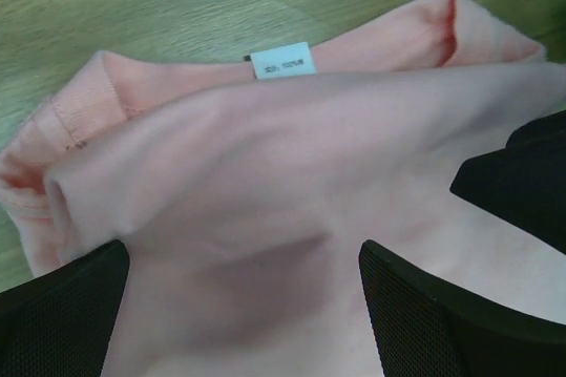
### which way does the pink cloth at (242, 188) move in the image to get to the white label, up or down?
up

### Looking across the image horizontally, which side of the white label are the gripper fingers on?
left

